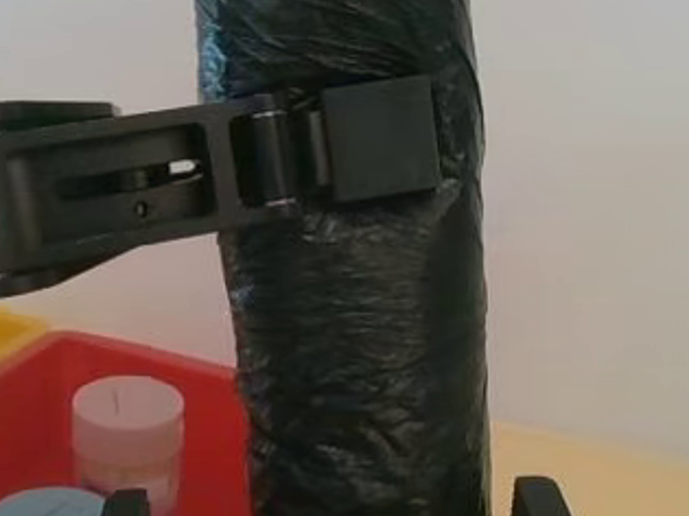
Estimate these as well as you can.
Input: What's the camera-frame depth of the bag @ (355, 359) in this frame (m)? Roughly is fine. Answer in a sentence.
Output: It's about 0.13 meters away.
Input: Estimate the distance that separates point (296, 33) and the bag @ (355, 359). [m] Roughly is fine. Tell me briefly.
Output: Around 0.05 meters, point to point.
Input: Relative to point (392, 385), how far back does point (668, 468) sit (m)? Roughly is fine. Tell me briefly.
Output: by 0.27 meters
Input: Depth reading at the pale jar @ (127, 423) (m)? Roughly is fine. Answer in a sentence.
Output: I'd say 0.36 meters.
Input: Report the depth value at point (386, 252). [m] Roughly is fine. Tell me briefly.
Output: Maybe 0.13 meters.
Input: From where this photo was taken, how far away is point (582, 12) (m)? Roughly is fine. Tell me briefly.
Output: 0.41 meters, roughly.
